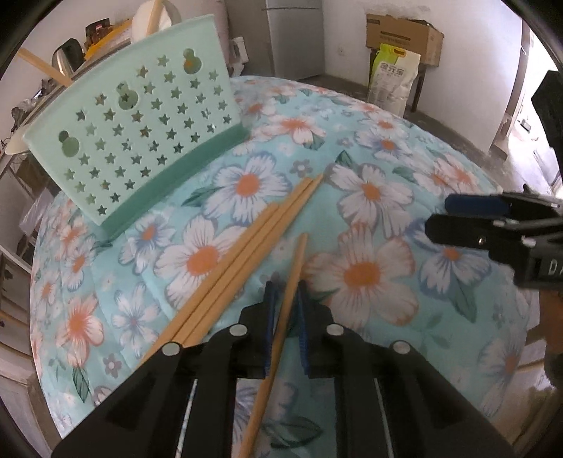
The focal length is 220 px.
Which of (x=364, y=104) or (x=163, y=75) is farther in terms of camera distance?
(x=364, y=104)

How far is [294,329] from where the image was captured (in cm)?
10.6

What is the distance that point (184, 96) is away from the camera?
0.141 meters

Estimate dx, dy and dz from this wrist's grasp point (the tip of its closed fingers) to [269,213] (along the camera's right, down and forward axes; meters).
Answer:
(-0.008, -0.051, 0.011)

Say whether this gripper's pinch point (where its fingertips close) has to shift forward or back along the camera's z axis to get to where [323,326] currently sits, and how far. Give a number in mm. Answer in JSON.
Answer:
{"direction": "back", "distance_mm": 49}

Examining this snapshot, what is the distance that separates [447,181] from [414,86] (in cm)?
160.8

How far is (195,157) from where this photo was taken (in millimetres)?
185

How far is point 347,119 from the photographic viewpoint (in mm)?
225

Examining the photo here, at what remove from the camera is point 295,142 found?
0.190m

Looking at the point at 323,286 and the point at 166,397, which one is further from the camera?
the point at 323,286

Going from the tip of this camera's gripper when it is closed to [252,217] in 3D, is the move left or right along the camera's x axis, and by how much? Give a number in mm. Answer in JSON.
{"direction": "left", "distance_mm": 19}

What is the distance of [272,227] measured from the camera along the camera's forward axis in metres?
0.135

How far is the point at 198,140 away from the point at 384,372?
0.217 m

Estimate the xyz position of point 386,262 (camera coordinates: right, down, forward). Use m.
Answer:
(0.063, 0.015, 0.119)

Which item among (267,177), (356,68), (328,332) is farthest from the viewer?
(356,68)

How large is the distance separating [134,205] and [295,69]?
1934mm

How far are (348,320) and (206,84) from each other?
207mm

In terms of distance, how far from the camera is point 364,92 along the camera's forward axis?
1407 millimetres

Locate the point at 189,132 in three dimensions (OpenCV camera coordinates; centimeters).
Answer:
(-8.4, -9.5, 16.7)

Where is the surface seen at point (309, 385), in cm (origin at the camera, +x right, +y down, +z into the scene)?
(1.4, 7.3, 8.8)

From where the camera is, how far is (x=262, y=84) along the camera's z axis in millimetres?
322

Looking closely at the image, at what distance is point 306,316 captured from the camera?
0.087 m

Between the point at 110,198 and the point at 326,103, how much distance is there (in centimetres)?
28.8

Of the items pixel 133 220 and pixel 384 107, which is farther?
pixel 384 107

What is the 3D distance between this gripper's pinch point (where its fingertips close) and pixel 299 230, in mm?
41

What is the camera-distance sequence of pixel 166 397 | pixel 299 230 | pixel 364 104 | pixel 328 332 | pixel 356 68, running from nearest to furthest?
pixel 166 397, pixel 328 332, pixel 299 230, pixel 364 104, pixel 356 68

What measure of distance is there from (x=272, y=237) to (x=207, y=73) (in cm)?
15.2
